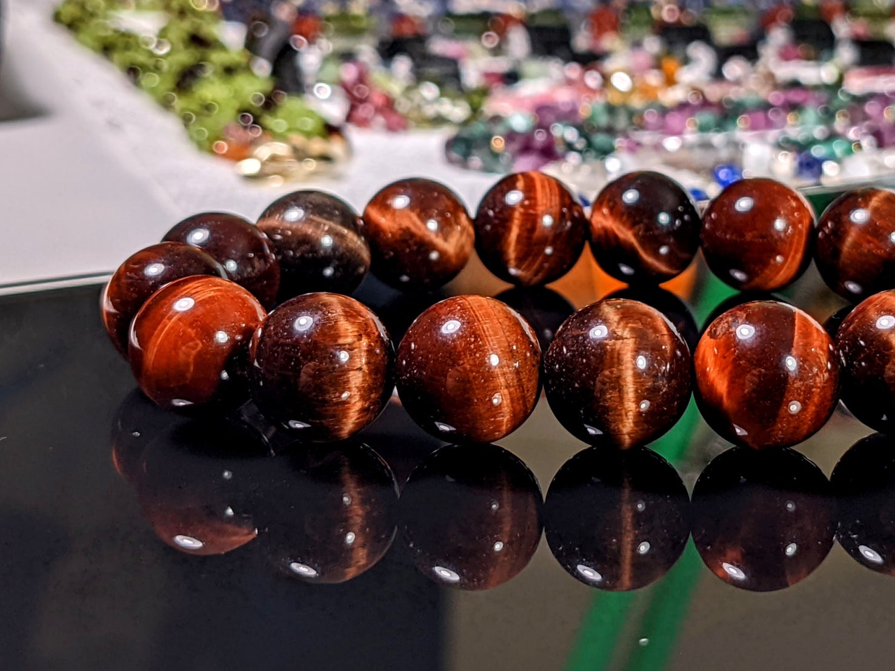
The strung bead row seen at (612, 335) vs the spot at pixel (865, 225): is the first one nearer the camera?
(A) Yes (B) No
A
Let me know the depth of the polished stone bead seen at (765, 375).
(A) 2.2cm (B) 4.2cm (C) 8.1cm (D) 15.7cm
D
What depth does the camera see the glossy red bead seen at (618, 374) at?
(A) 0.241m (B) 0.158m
B
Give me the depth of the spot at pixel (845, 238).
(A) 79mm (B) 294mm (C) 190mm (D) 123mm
C
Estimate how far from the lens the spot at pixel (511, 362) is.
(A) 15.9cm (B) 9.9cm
A
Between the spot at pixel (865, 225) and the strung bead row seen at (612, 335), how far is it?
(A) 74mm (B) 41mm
B
